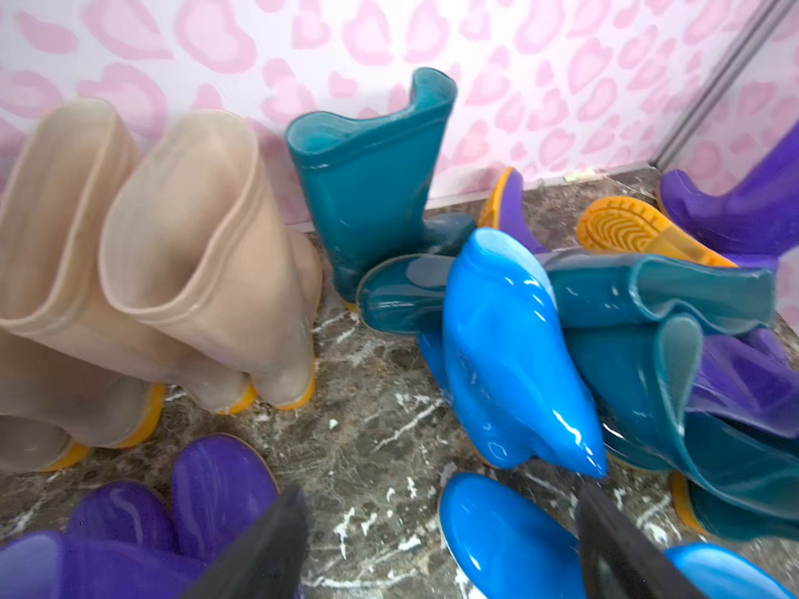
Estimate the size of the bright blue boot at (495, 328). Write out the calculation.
True span ≈ 17.5 cm
Opposite edges: (465, 246), (544, 459)
Span in pixels = √((544 − 465)² + (459 − 246)²) = 227 px
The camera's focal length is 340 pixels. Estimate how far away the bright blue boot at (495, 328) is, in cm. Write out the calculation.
Depth = focal length × true span ÷ span in pixels = 340 × 17.5 ÷ 227 = 26.2 cm
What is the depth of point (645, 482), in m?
0.430
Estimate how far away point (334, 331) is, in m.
0.477
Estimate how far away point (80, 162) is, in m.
0.231
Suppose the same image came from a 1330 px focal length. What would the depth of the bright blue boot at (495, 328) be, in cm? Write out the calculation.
Depth = focal length × true span ÷ span in pixels = 1330 × 17.5 ÷ 227 = 102.5 cm
